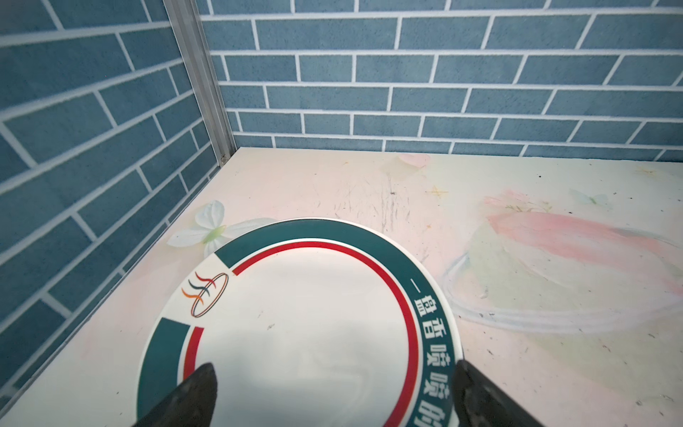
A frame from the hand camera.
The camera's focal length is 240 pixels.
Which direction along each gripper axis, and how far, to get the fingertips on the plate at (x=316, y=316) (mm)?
Left 12 millimeters, then down 37 millimeters, then forward 59 millimeters.
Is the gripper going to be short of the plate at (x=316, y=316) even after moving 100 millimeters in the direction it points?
No.
